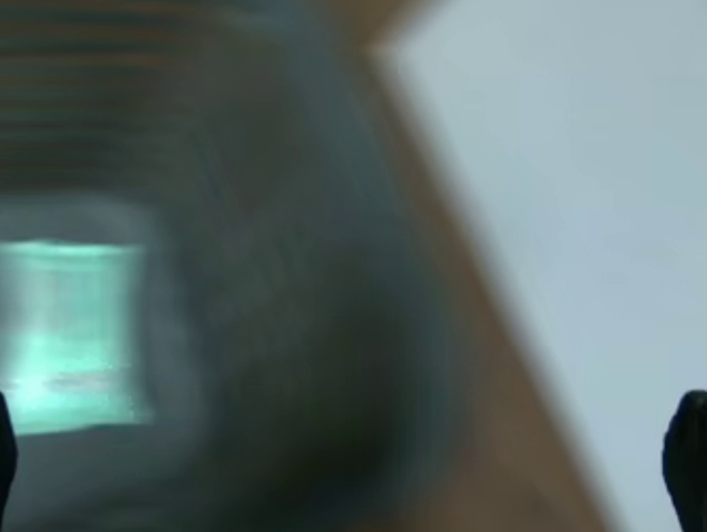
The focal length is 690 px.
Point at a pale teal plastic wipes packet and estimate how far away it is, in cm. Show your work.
Position in the image: (64, 374)
Opposite edges: (62, 244), (70, 429)
Size in the image = √((70 − 62)² + (429 − 244)²) = 185 px
Real size ≈ 12.8 cm
Depth = focal length × real size / size in the image = 690 × 12.8 / 185 = 47.7 cm
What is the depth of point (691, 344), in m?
0.609
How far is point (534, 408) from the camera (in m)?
0.695
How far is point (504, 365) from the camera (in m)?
0.705
